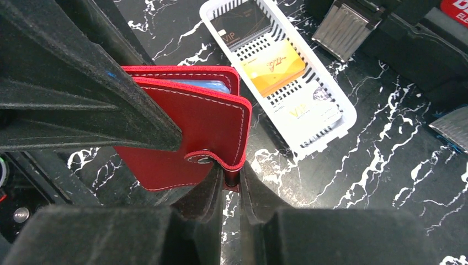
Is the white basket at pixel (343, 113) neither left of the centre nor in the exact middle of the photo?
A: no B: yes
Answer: B: yes
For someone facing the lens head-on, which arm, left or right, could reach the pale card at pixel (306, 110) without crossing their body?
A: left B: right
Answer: A: left
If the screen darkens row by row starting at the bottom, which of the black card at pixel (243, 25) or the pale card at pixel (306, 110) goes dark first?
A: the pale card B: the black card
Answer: A: the pale card
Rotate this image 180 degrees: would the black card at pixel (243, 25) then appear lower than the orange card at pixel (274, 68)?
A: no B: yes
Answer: B: yes
